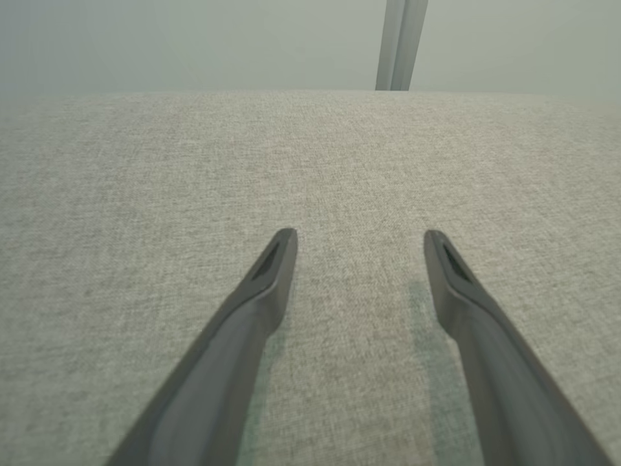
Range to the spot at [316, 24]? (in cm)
Looks like 48.9 centimetres.
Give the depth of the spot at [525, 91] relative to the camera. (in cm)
That's 60.8 centimetres.
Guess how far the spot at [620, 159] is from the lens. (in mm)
183 millimetres from the camera.
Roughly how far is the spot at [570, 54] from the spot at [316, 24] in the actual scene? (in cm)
That's roughly 52.8 centimetres.
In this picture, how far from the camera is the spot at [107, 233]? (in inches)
5.2 inches, roughly.
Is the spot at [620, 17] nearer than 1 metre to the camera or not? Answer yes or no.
Yes
